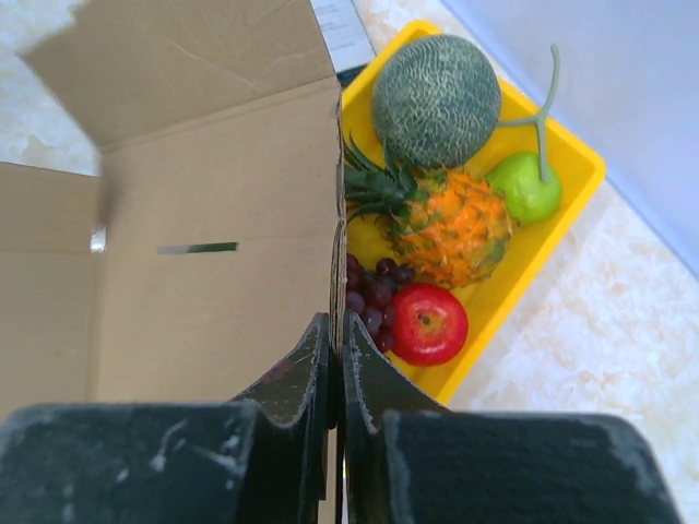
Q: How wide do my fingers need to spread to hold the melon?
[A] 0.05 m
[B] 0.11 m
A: [B] 0.11 m
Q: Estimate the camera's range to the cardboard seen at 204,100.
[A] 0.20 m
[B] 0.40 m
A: [A] 0.20 m
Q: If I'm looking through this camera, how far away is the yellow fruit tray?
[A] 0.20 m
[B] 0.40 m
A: [B] 0.40 m
